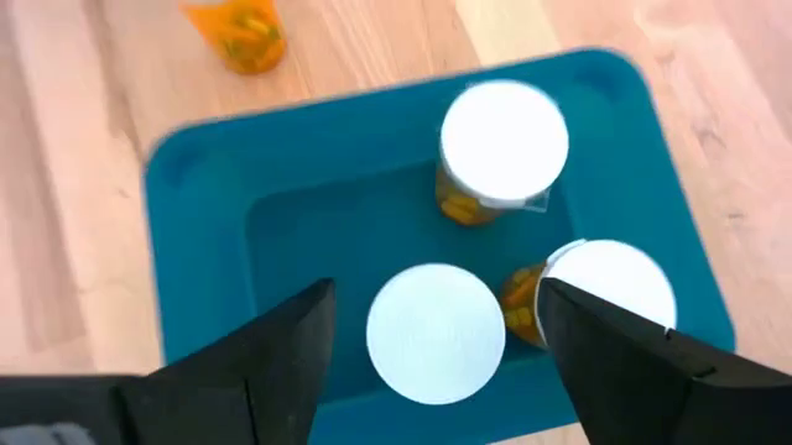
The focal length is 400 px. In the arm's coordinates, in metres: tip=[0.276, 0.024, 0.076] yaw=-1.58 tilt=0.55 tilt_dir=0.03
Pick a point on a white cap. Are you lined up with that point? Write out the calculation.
White cap: pixel (436, 329)
Spot straight below the gripper: (431, 293)
Error right in the image ≈ 0.001 m
Error up in the image ≈ -0.011 m
Image right, in the arm's axes = (cos(yaw), sin(yaw)) = (cos(-1.58), sin(-1.58)) = (-0.009, -1.000)
Image up, in the arm's axes = (-sin(yaw), cos(yaw)) = (1.000, -0.009)
Move = error right · image right + error up · image up = 0.001 · (-0.009, -1.000) + (-0.011) · (1.000, -0.009) = (-0.011, -0.001) m
Goal = tip + move = (0.276, 0.024) + (-0.011, -0.001) = (0.265, 0.023) m
Distance to move = √((-0.011)² + (-0.001)²) = 0.011 m
Lined up (within 0.02 m)? 0.011 < 0.02, so yes
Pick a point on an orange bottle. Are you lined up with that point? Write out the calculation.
Orange bottle: pixel (238, 24)
Spot straight below the gripper: (431, 293)
Error right in the image ≈ -0.084 m
Error up in the image ≈ 0.119 m
Image right, in the arm's axes = (cos(yaw), sin(yaw)) = (cos(-1.58), sin(-1.58)) = (-0.009, -1.000)
Image up, in the arm's axes = (-sin(yaw), cos(yaw)) = (1.000, -0.009)
Move = error right · image right + error up · image up = -0.084 · (-0.009, -1.000) + 0.119 · (1.000, -0.009) = (0.120, 0.083) m
Goal = tip + move = (0.276, 0.024) + (0.120, 0.083) = (0.396, 0.107) m
Distance to move = √(0.120² + 0.083²) = 0.146 m
Lined up (within 0.02 m)? 0.146 ≥ 0.02, so no
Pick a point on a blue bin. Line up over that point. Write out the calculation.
Blue bin: pixel (290, 190)
Spot straight below the gripper: (431, 293)
Error right in the image ≈ -0.067 m
Error up in the image ≈ 0.052 m
Image right, in the arm's axes = (cos(yaw), sin(yaw)) = (cos(-1.58), sin(-1.58)) = (-0.009, -1.000)
Image up, in the arm's axes = (-sin(yaw), cos(yaw)) = (1.000, -0.009)
Move = error right · image right + error up · image up = -0.067 · (-0.009, -1.000) + 0.052 · (1.000, -0.009) = (0.053, 0.067) m
Goal = tip + move = (0.276, 0.024) + (0.053, 0.067) = (0.329, 0.091) m
Distance to move = √(0.053² + 0.067²) = 0.085 m
Lined up before moving (within 0.02 m)? 0.085 ≥ 0.02, so no
